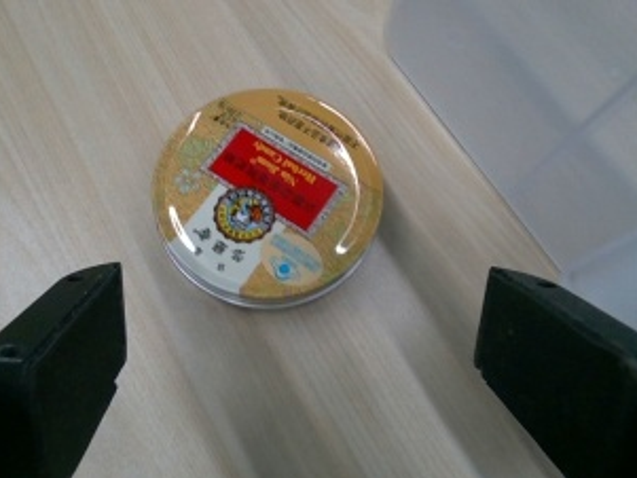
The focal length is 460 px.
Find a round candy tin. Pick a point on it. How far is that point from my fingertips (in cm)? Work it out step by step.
Where the fingertips would meet: pixel (291, 280), depth ≈ 11.2 cm
Round candy tin: pixel (269, 182), depth ≈ 14.1 cm
Forward = object depth - fingertip depth = 14.1 - 11.2 = 2.9 cm
Right of the fingertips ≈ -0.4 cm
Down from the fingertips ≈ -2.8 cm
Total distance = √(forward² + right² + down²) = √(2.9² + (-0.4)² + (-2.8)²) = 4.1 cm
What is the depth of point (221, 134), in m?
0.146
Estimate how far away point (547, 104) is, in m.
0.174
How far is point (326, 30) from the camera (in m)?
0.186
